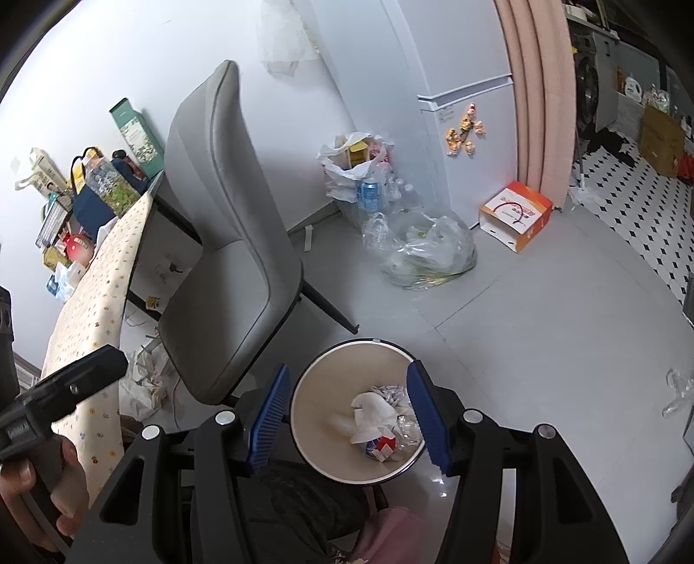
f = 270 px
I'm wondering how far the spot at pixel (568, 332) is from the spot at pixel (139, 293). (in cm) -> 183.1 cm
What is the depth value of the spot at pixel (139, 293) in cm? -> 105.3 cm
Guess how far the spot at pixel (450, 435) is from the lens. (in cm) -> 7.0 cm
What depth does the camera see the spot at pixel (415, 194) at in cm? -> 95.5 cm
